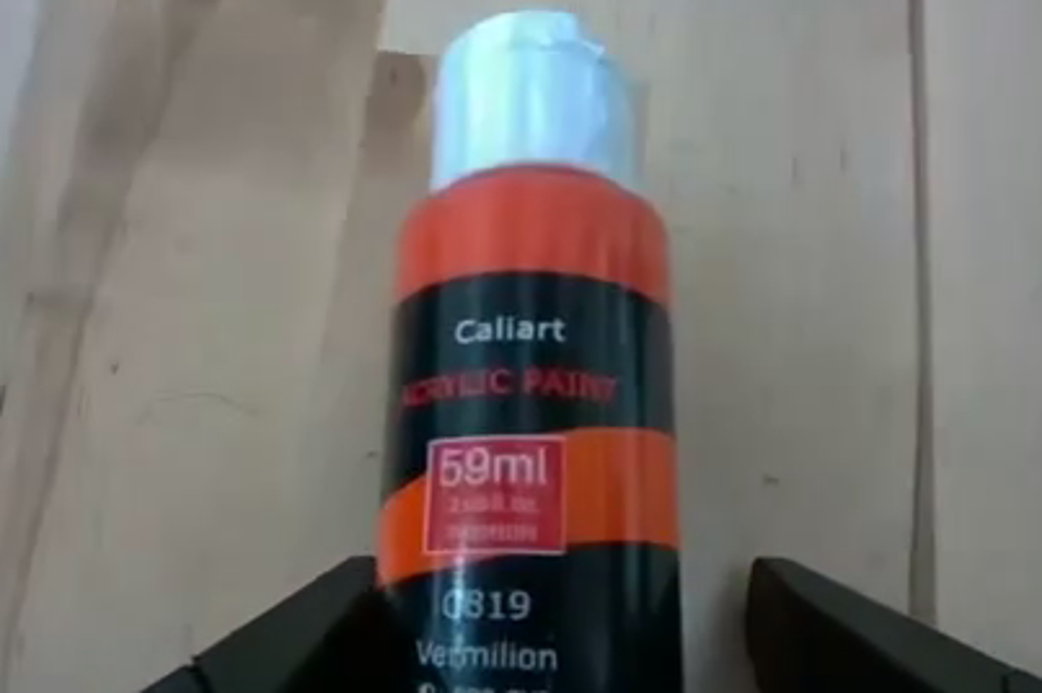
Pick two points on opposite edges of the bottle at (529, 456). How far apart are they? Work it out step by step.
True span ~ 3.0 cm
Edges: (389, 456), (673, 456)
Span in the image = 673 - 389 = 284 px
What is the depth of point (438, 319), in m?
0.088
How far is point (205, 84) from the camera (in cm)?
12.2
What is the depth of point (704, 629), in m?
0.104
